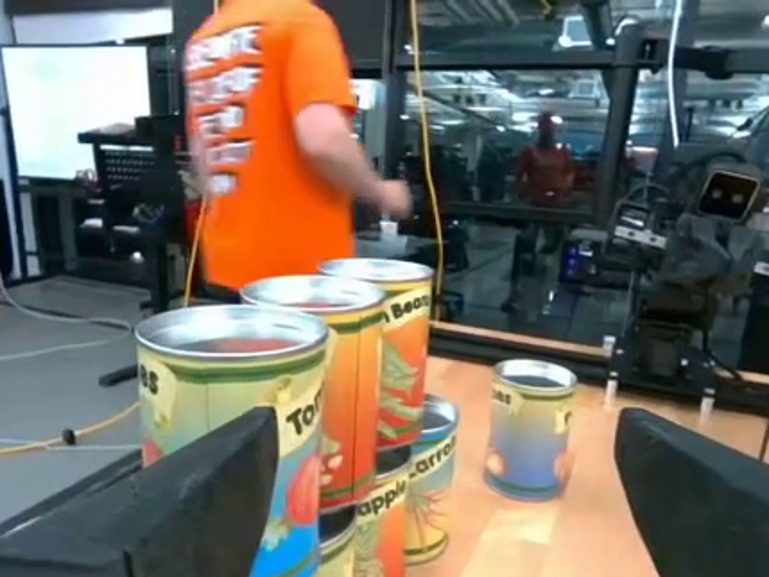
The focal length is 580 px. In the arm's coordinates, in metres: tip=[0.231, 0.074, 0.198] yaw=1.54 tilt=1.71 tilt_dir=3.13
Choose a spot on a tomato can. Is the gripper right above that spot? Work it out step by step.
Tomato can: pixel (192, 395)
Spot straight below the gripper: below the image
Gap right in the image ≈ -0.072 m
Gap up in the image ≈ 0.070 m
Image right, in the arm's axes = (cos(yaw), sin(yaw)) = (cos(1.54), sin(1.54)) = (0.031, 1.000)
Image up, in the arm's axes = (-sin(yaw), cos(yaw)) = (-1.000, 0.031)
Move = gap right × image right + gap up × image up = -0.072 × (0.031, 1.000) + 0.070 × (-1.000, 0.031) = (-0.072, -0.070) m
New position = tip + move = (0.231, 0.074) + (-0.072, -0.070) = (0.159, 0.004) m
Distance to move = √((-0.072)² + (-0.070)²) = 0.100 m
Lined up (within 0.02 m)? 0.100 ≥ 0.02, so no
